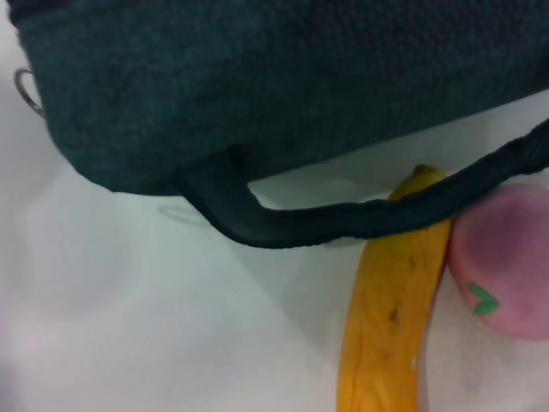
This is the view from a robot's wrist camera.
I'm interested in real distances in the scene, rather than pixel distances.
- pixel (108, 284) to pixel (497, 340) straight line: 22.5 cm
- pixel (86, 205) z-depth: 34.4 cm
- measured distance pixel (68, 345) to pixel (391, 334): 21.0 cm
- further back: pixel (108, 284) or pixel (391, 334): Pixel (108, 284)
